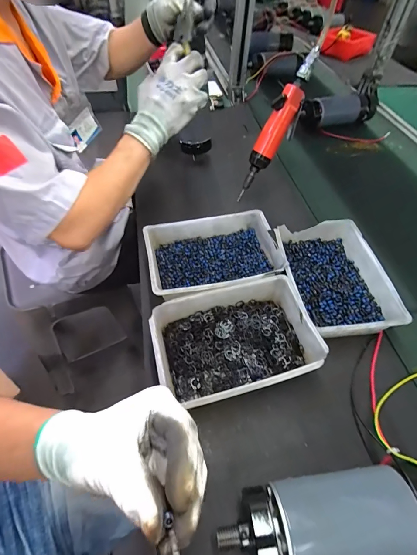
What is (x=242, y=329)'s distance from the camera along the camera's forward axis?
41.8 cm

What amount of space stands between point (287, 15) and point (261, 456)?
7.175ft

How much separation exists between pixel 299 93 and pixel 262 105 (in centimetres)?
56.2

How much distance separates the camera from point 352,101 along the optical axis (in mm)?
849

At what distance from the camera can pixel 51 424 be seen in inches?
10.19

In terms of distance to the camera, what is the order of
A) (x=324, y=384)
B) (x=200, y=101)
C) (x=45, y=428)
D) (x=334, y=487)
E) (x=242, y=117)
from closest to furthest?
(x=45, y=428) < (x=334, y=487) < (x=324, y=384) < (x=200, y=101) < (x=242, y=117)

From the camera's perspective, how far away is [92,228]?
45.3 centimetres

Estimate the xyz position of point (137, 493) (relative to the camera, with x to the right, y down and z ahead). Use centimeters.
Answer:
(-4.3, 13.1, 18.2)

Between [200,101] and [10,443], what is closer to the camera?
[10,443]

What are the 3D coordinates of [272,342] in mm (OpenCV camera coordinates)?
(87, 89, 409)

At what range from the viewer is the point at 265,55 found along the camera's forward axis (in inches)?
41.43

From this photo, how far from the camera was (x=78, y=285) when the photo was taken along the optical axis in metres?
0.69

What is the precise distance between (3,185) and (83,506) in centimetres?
44.9

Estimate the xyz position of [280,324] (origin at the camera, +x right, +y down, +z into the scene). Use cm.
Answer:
(10.3, 6.7, 43.0)

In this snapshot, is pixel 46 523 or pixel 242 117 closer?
pixel 46 523

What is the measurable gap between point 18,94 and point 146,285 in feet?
1.09

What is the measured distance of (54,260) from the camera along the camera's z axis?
26.36 inches

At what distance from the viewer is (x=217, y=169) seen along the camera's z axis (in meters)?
0.72

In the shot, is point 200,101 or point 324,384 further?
point 200,101

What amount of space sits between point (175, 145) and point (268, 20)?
131.9 cm

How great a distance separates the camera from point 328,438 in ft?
1.15

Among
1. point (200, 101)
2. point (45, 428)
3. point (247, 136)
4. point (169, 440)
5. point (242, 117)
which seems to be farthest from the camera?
point (242, 117)

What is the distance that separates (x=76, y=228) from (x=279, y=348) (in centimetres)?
33.6
